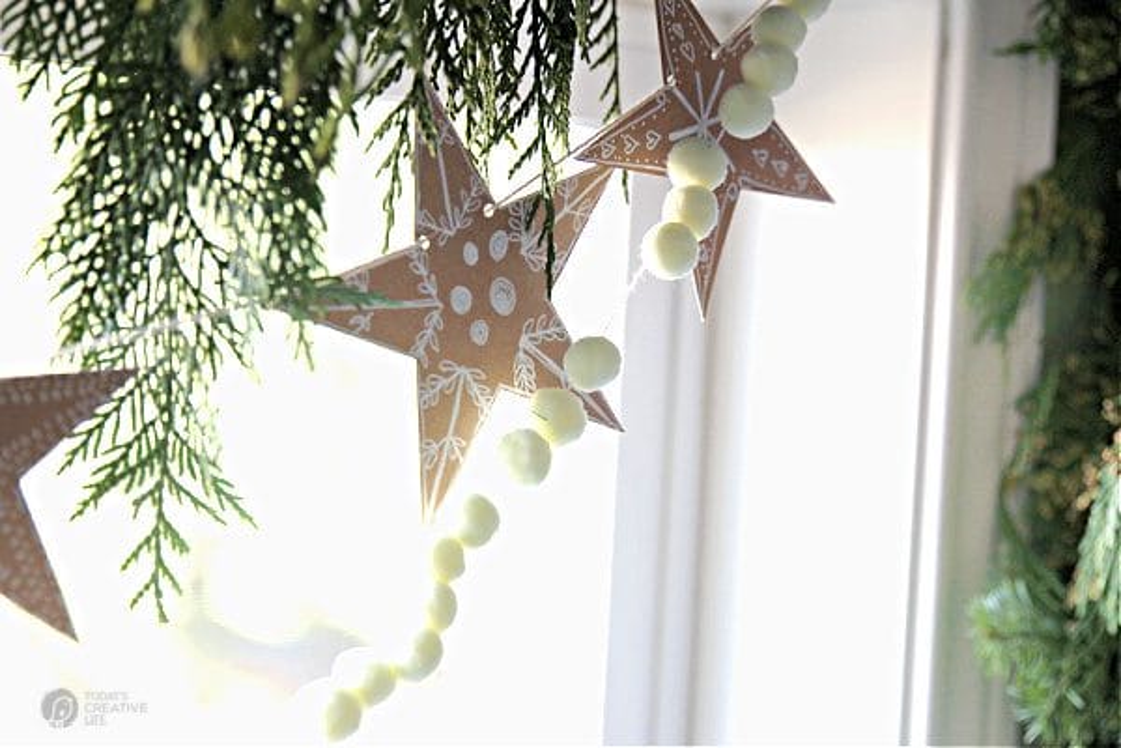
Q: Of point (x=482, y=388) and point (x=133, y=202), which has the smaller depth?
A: point (x=133, y=202)
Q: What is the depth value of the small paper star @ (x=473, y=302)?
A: 80.9 cm
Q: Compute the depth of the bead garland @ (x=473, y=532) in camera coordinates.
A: 82.4 cm
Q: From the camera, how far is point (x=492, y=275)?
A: 81.7 cm
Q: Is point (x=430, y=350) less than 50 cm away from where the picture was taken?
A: nope
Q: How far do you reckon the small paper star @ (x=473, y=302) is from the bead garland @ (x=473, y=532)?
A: 8.3 cm
